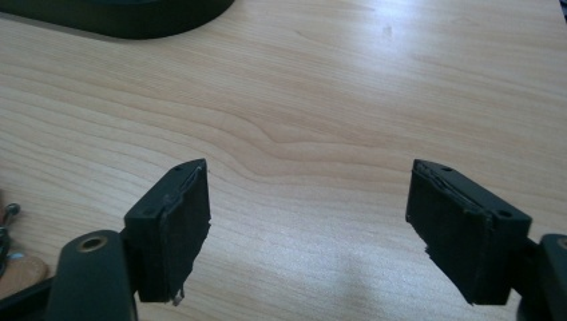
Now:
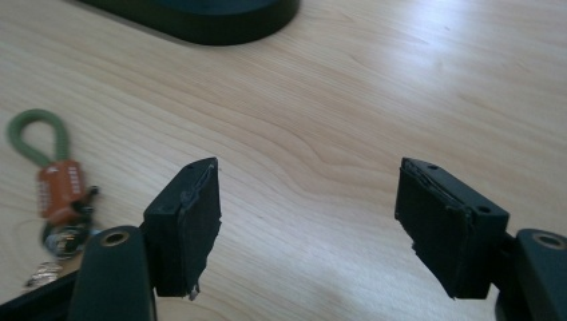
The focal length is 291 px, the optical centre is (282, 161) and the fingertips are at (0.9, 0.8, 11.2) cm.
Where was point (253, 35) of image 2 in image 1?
[190, 23]
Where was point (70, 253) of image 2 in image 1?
out of view
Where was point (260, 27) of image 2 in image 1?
[196, 14]
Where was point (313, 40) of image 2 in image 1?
[255, 21]
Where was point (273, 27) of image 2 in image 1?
[211, 12]
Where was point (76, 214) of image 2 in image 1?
out of view
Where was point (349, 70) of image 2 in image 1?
[295, 45]
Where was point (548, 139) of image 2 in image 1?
[506, 88]
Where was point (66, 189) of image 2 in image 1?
out of view
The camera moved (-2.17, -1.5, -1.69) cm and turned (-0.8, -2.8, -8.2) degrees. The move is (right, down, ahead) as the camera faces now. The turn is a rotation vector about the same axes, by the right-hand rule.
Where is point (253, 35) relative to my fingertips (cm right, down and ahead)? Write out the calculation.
Match in image 1: (190, 23)
Lens distortion: small
Corrected for the turn = (190, 23) rotated by (0.8, 2.8, 8.2) degrees = (225, 9)
Shift in x = 225 - 253 = -28 px
Pixels from centre = 225 - 282 = -57 px
Depth = (focal length * move right - pixels from centre * move ahead) / shift = (291 * (-2.17) - (-57) * (-1.69)) / (-28) = (-631.47 - 96.33) / (-28) = -727.8 / (-28) = 26.0 cm
Right of the camera = (x - centre x) * depth / focal length = (253 - 282) * 26.0 / 291 = -2.6 cm
Down from the camera = (y - centre y) * depth / focal length = (35 - 161) * 26.0 / 291 = -11.3 cm
From the fingertips = (right, down, depth) - fingertips = (-2.6, -11.3, 26.0) - (0.9, 0.8, 11.2) = (-3.5, -12.1, 14.8) cm
Between the fingers? no
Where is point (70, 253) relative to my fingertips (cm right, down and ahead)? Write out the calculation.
Match in image 1: out of view, so can't triangulate
Depth ≈ 15.5 cm
Right of the camera = (x - centre x) * depth / focal length = (70 - 282) * 15.5 / 291 = -11.3 cm
Down from the camera = (y - centre y) * depth / focal length = (253 - 161) * 15.5 / 291 = 4.9 cm
From the fingertips = (right, down, depth) - fingertips = (-11.3, 4.9, 15.5) - (0.9, 0.8, 11.2) = (-12.2, 4.1, 4.3) cm
Between the fingers? no
